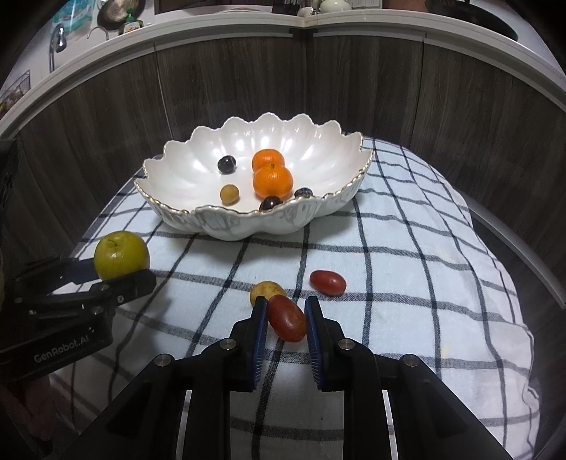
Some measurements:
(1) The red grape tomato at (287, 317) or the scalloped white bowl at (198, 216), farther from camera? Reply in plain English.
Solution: Comparing the scalloped white bowl at (198, 216) and the red grape tomato at (287, 317), the more distant object is the scalloped white bowl.
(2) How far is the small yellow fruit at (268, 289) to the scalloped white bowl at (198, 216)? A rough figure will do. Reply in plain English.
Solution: Between the small yellow fruit at (268, 289) and the scalloped white bowl at (198, 216), the distance is 7cm.
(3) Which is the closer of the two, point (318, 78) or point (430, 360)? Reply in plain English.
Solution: Between point (430, 360) and point (318, 78), the nearer to the camera turns out to be point (430, 360).
